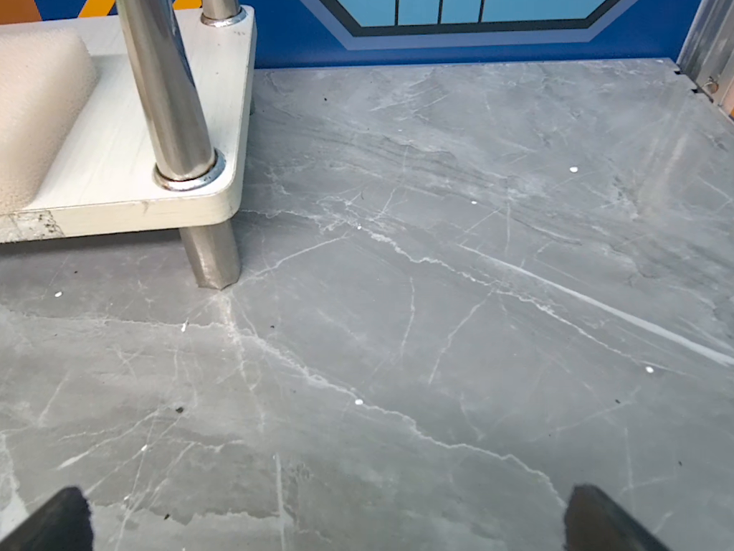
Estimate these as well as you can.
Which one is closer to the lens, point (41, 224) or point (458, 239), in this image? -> point (41, 224)
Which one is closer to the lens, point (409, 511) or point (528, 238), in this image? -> point (409, 511)
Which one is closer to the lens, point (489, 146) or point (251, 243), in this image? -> point (251, 243)
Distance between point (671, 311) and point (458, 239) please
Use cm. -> 10.2 centimetres
